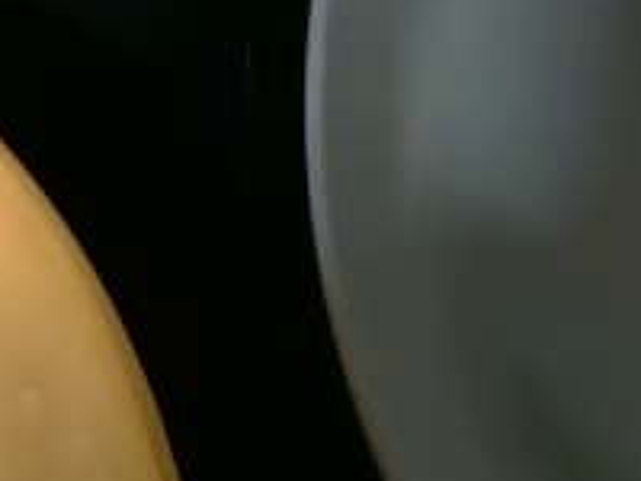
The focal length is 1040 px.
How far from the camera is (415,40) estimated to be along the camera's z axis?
11.8cm

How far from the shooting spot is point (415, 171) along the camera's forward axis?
11.7 centimetres

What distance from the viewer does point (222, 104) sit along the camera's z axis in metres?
0.132

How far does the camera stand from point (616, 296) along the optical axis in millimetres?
120

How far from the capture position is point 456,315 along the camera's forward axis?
0.378 feet

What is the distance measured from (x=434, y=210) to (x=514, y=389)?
21 mm

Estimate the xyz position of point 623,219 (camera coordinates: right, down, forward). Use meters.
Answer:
(0.033, -0.002, 0.121)

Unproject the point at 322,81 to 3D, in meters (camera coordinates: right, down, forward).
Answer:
(0.000, -0.016, 0.109)

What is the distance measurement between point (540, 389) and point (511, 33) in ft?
0.131

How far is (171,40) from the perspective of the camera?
13.3 cm

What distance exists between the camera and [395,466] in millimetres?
106

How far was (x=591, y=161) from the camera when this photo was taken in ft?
0.400

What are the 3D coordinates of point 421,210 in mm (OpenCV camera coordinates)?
(10, -3, 116)

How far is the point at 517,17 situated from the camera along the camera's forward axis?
12.3cm
